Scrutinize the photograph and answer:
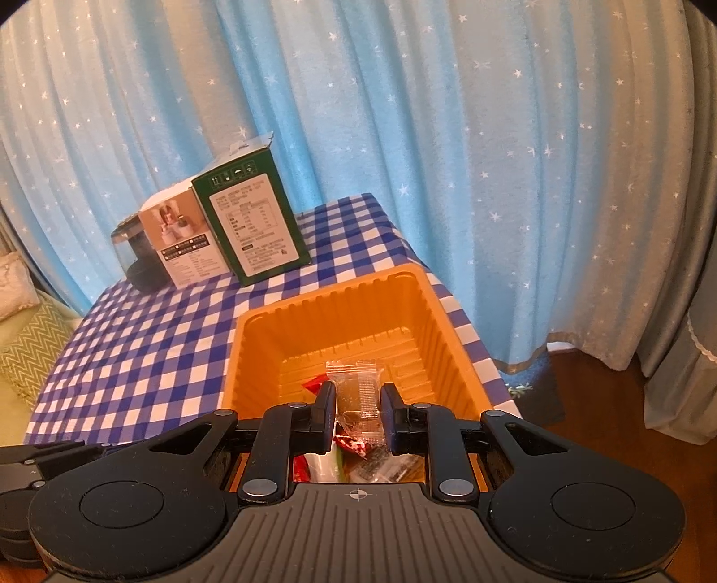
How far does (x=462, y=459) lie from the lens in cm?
6.7

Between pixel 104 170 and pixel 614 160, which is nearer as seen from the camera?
pixel 614 160

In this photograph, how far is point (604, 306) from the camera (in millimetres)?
916

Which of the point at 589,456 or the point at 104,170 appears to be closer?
the point at 589,456

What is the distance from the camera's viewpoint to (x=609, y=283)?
33.84 inches

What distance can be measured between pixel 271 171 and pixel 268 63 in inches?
16.36

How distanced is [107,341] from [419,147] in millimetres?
804

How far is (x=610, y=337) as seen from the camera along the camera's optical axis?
0.95m

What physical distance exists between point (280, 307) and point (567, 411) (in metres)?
1.07

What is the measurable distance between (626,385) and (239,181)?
1.36m

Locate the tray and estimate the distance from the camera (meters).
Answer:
[269,341], 0.377 meters

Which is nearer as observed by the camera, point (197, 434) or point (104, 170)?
point (197, 434)

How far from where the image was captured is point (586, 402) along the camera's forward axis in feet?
3.15

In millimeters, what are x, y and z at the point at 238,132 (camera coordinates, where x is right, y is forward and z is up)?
(-260, 630, 389)

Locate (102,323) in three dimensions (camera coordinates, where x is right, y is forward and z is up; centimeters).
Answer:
(-58.6, 61.1, -2.8)

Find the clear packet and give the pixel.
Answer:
[359, 390]

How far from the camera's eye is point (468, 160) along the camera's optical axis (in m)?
0.69

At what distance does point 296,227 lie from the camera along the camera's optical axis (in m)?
0.50

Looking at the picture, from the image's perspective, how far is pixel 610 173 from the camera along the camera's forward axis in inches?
25.78
